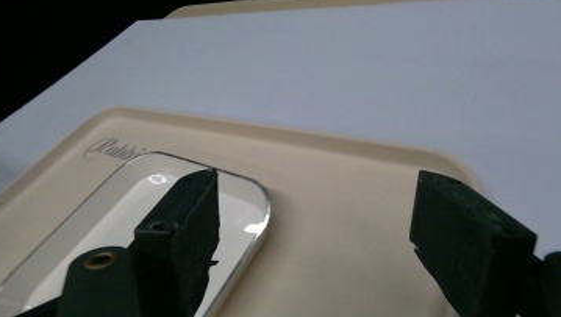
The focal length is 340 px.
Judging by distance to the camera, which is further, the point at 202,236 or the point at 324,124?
the point at 324,124

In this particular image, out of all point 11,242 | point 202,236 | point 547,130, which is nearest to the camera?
point 202,236

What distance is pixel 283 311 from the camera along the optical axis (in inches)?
6.73

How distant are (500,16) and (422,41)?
64 mm

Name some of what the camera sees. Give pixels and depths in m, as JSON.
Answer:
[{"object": "dish", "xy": [119, 230], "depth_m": 0.252}]

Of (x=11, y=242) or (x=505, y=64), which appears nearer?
(x=505, y=64)

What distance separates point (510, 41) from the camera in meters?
0.261

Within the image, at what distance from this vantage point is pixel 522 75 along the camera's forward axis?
0.233 meters

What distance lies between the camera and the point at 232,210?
230mm

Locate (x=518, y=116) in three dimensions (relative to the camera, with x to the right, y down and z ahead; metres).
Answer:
(0.149, -0.027, 0.212)

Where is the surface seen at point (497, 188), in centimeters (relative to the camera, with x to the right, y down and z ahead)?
(11.9, 1.6, 18.5)

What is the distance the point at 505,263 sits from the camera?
0.066 m

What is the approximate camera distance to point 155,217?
0.243ft

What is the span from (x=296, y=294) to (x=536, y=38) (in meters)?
0.257

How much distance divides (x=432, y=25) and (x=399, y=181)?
0.601 ft

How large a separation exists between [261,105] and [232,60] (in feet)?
0.353

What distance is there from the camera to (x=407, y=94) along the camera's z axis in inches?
10.18

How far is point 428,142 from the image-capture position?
22.2 centimetres
